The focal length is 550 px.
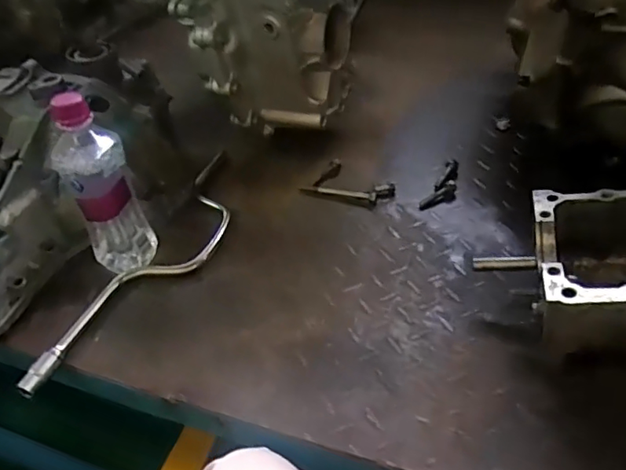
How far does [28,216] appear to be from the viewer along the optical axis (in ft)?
1.997

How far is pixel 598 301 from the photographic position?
1.306 ft

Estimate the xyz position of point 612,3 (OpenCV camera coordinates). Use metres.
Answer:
(0.270, -0.209, 0.495)

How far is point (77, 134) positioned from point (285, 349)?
282mm

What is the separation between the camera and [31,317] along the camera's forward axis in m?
0.582

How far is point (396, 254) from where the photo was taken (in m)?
0.604

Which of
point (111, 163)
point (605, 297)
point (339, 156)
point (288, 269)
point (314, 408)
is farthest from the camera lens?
point (339, 156)

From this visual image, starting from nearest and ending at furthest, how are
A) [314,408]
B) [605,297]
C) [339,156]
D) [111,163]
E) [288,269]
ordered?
[605,297] → [314,408] → [111,163] → [288,269] → [339,156]

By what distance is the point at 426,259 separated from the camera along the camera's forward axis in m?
0.595

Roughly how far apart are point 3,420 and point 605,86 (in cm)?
134.4

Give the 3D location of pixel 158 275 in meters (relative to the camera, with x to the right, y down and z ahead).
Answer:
(-0.171, 0.045, 0.606)

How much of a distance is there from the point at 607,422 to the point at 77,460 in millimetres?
1317

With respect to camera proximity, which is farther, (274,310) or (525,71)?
(525,71)

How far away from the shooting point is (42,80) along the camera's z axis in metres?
0.650

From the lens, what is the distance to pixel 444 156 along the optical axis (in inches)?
29.06

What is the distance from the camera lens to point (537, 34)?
63.5 cm

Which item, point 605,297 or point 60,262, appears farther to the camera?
point 60,262

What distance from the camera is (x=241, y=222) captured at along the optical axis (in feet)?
2.184

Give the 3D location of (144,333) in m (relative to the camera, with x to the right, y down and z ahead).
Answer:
(-0.169, 0.099, 0.548)

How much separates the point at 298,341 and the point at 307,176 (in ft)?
0.886

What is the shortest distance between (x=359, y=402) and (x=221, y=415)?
119mm

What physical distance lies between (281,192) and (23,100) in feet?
1.069

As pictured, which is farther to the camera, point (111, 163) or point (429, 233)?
point (429, 233)
